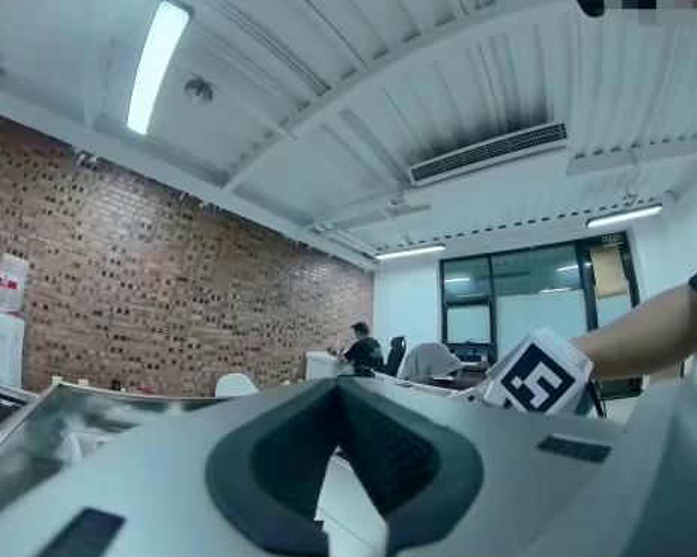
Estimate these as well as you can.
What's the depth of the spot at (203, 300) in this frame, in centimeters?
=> Looks like 299 centimeters.
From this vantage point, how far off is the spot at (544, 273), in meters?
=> Approximately 4.24 meters.
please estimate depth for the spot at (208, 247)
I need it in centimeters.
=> The depth is 305 centimeters.
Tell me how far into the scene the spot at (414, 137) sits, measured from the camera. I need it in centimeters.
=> It's roughly 236 centimeters from the lens.
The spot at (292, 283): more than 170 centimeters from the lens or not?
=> Yes
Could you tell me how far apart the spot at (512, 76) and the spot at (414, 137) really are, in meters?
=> Roughly 1.27 meters in a straight line.
